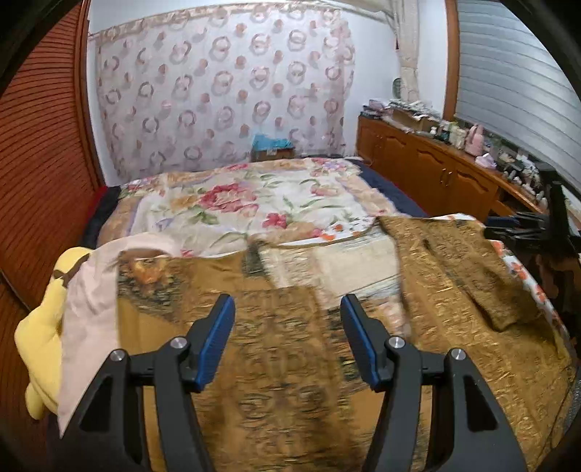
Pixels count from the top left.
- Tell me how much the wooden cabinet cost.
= Can't tell from the photo.
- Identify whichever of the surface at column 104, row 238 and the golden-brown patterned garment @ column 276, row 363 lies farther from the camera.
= surface at column 104, row 238
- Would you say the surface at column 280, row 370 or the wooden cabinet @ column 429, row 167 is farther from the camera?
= wooden cabinet @ column 429, row 167
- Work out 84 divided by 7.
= It's 12.
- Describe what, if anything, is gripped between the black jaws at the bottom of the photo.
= The jaws are open and nothing appears to be gripped between them.
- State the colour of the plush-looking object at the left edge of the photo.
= It is yellow.
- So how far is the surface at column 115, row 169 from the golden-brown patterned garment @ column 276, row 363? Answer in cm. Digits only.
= 221.8
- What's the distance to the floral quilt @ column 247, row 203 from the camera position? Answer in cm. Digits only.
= 93.1
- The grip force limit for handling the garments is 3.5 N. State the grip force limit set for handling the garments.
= The grip force limit is 3.5 N.
